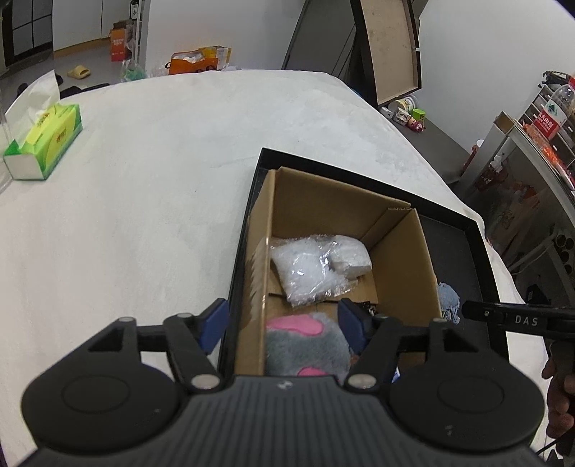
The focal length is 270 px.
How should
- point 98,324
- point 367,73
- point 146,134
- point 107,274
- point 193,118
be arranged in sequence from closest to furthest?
point 98,324 < point 107,274 < point 146,134 < point 193,118 < point 367,73

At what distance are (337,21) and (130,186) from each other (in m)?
1.437

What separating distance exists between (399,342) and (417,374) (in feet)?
0.072

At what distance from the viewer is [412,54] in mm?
741

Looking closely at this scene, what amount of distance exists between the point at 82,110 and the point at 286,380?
0.571m

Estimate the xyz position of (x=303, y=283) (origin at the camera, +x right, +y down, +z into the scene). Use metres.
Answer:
(0.017, 0.041, 0.240)

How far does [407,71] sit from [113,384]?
1.079m

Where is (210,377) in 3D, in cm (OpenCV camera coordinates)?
(-1.9, 3.6, 6.0)

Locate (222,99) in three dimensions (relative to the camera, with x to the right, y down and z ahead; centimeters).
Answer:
(-12.2, -27.7, 47.0)

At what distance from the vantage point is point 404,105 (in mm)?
735

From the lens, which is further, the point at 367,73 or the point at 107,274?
the point at 367,73

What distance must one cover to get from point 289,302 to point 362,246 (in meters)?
0.109

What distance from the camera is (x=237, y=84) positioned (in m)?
0.521

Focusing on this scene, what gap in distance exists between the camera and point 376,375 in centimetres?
6.1

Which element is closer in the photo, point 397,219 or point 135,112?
point 397,219

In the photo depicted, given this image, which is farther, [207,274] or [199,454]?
[207,274]

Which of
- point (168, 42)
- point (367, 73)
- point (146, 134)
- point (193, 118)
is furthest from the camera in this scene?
point (168, 42)

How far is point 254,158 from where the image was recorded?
0.387 metres

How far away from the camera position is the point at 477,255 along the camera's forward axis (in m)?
0.391

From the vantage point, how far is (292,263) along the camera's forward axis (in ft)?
0.816

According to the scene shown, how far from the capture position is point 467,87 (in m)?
0.711

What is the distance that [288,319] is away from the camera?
185mm

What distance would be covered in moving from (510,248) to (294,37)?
1664 mm
